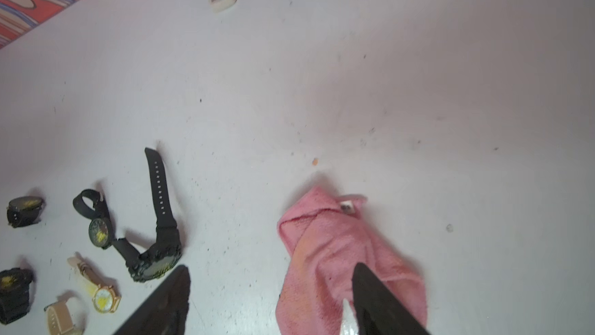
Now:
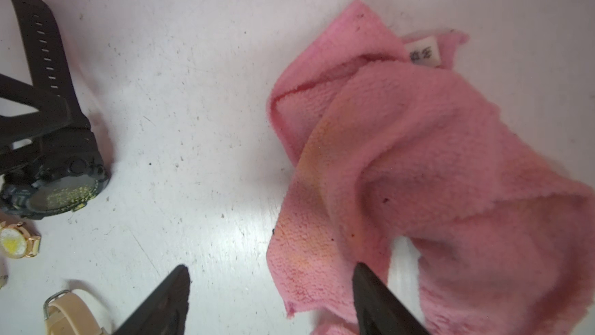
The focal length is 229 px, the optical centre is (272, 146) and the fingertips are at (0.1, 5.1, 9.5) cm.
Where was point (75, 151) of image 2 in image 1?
[171, 241]
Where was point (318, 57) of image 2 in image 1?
[299, 208]
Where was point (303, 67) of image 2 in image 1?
[293, 211]
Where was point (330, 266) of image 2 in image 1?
[311, 318]
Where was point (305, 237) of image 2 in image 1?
[297, 299]
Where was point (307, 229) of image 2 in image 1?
[298, 294]
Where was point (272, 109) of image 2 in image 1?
[280, 228]
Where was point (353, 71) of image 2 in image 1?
[315, 214]
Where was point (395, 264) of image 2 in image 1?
[345, 317]
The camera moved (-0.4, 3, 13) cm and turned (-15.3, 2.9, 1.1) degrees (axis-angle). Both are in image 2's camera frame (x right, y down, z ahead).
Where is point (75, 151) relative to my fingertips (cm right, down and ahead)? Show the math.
Match in image 1: (171, 241)
Lens distortion: small
Without the rotation = (171, 241) rotated by (15.3, -2.9, -1.1) degrees = (166, 178)
Disparity in x = 166 − 75 = 91 px
Pixels from centre = 166 − 272 = -106 px
Depth = (focal length × move right − pixels from centre × move ahead) ÷ disparity = (229 × (-0.4) − (-106) × 13) ÷ 91 = (-91.6 − (-1378)) ÷ 91 = 1286.4 ÷ 91 = 14.1 cm
Right of the camera = (x − centre x) × depth ÷ focal length = (75 − 272) × 14.1 ÷ 229 = -12.1 cm
Down from the camera = (y − centre y) × depth ÷ focal length = (151 − 146) × 14.1 ÷ 229 = 0.3 cm
Offset = (right, down, depth) − fingertips = (-12.1, 0.3, 14.1) − (0.1, 5.1, 9.5) = (-12.2, -4.8, 4.6) cm
Would closing now pinch that exact spot? no
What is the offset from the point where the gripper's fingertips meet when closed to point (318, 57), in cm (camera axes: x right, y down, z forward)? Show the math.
Match in image 1: (299, 208)
Lens distortion: small, but non-square pixels can throw off triangulation
Depth by eye ≈ 10.6 cm
Right of the camera ≈ 2.1 cm
Down from the camera ≈ -3.8 cm
Offset = (right, down, depth) − fingertips = (2.1, -3.8, 10.6) − (0.1, 5.1, 9.5) = (2.0, -8.9, 1.1) cm
Would closing now pinch that exact spot? no
